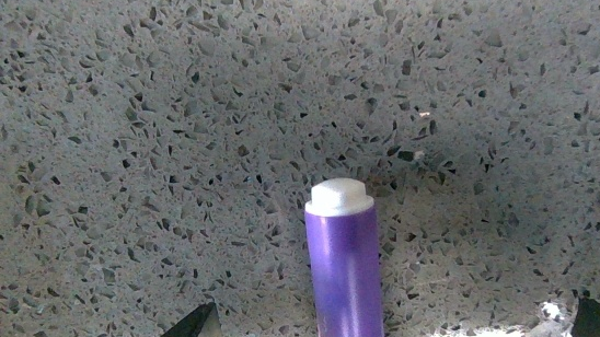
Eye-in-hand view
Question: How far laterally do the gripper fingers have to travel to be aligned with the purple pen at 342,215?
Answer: Just about 11mm to the left.

